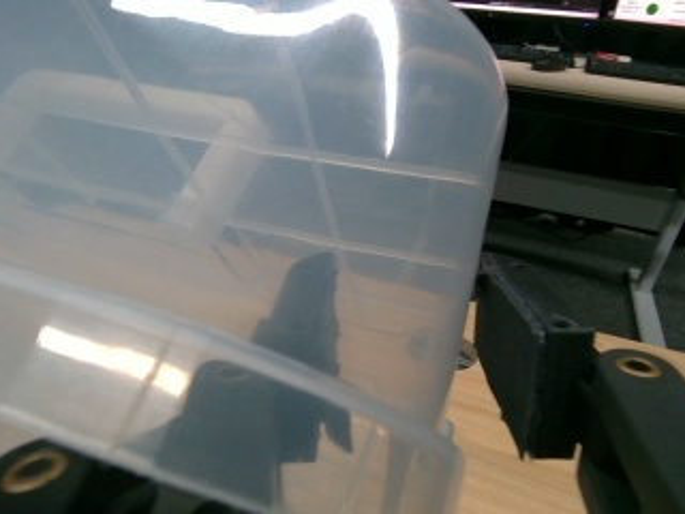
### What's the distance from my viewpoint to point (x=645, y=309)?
149.4 cm

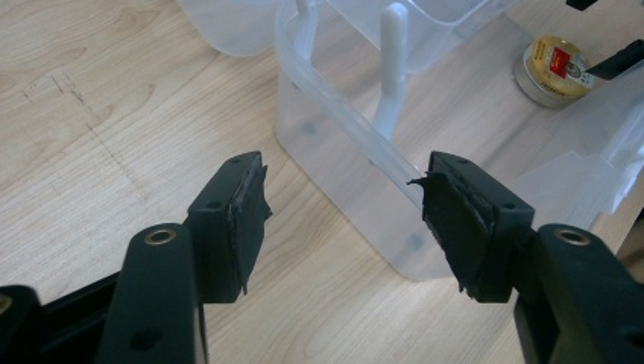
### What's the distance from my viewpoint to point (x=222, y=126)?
25.5 cm

